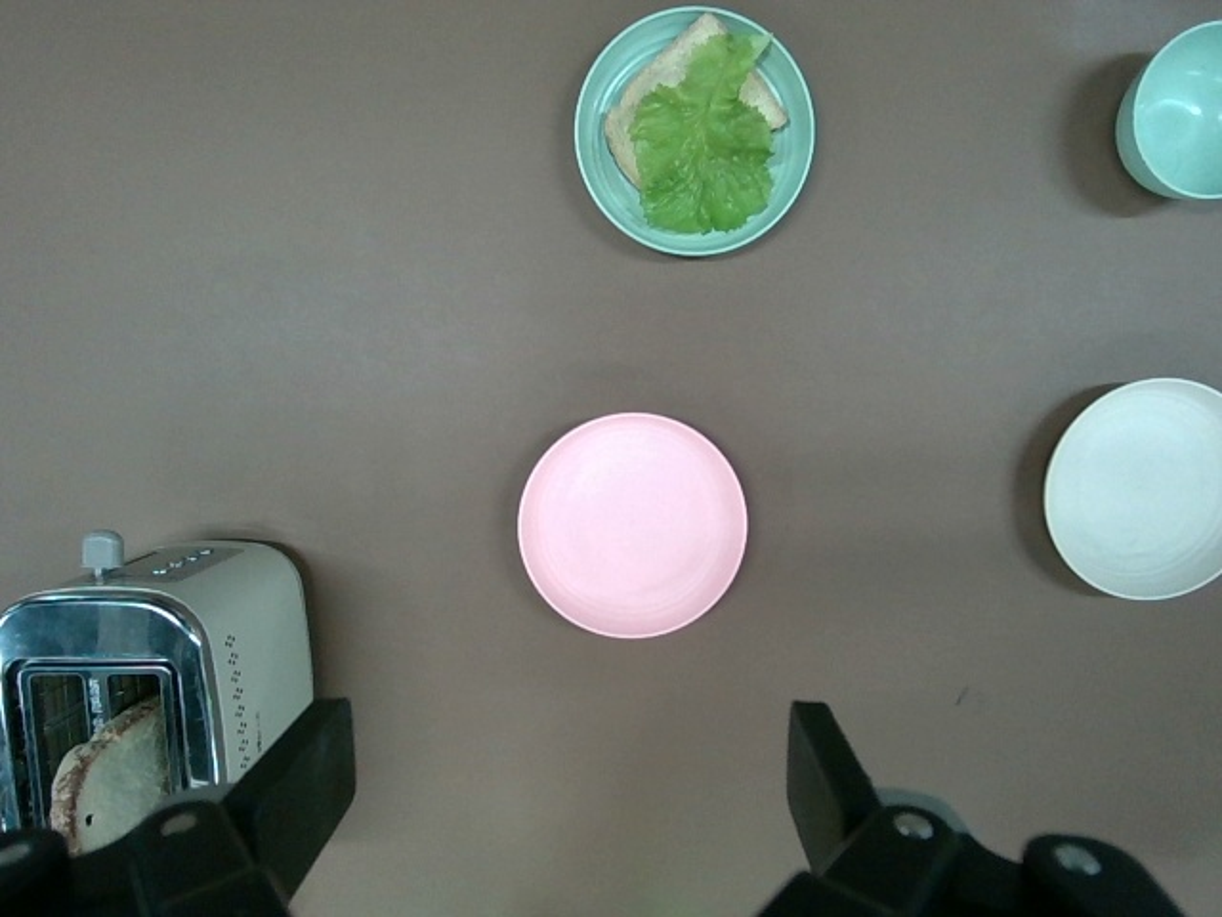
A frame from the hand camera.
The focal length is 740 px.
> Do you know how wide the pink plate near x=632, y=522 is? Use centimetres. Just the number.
19.9
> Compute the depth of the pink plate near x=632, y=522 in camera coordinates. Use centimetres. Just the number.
65.8
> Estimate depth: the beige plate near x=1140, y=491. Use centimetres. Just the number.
65.7
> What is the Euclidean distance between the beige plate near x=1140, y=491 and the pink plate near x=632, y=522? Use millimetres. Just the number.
456
